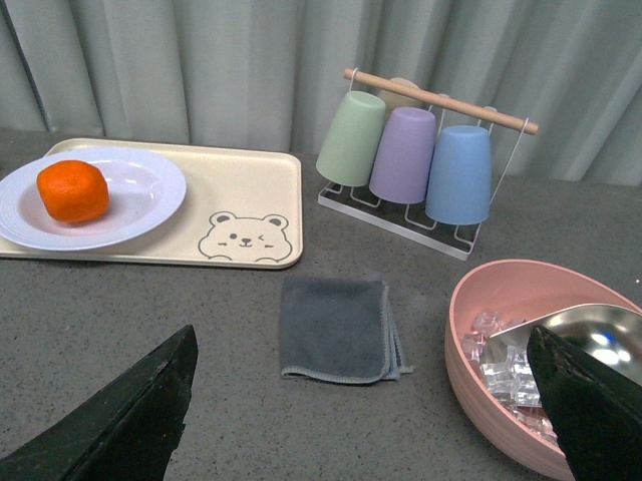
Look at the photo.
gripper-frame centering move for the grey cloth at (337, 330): right by 0.8cm / down by 21.1cm
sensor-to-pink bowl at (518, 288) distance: 40.2cm
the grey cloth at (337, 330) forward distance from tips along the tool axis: 23.6cm
